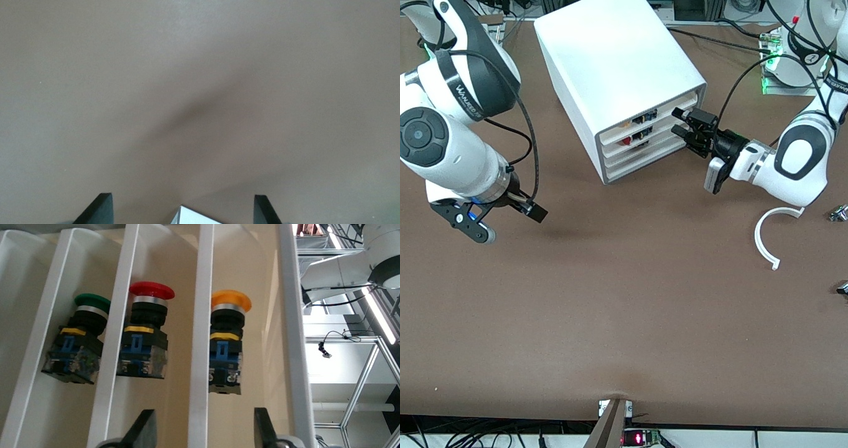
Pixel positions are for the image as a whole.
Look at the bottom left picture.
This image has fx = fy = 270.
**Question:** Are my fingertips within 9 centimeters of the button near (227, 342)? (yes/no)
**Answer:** yes

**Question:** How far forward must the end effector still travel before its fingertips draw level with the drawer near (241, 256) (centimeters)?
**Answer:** 10.9 centimeters

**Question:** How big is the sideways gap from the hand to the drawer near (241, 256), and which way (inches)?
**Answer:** right 1.1 inches

